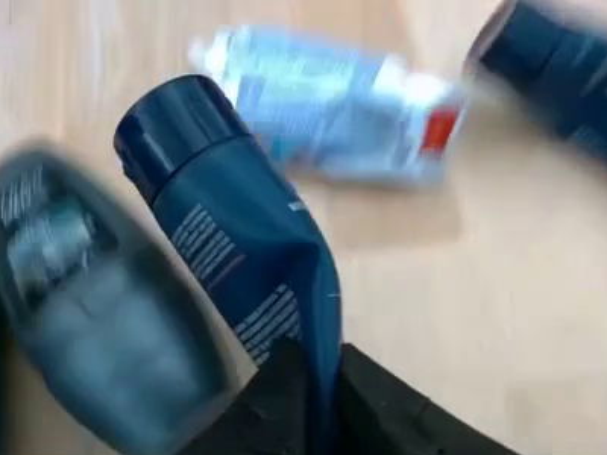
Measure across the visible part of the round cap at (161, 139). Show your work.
Physical span ≈ 2.7 cm
Edge pixels: (123, 166), (224, 95)
Span in the image = √((224 - 123)² + (166 - 95)²) = 123 px
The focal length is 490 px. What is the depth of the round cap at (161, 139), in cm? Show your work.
Distance from the camera = focal length · physical span / span in the image = 490 · 2.7 / 123 = 10.8 cm
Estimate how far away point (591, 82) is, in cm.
15.9
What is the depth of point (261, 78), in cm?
17.2
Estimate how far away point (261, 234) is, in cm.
9.6
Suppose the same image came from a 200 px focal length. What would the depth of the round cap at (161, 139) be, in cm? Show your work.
Distance from the camera = focal length · physical span / span in the image = 200 · 2.7 / 123 = 4.4 cm
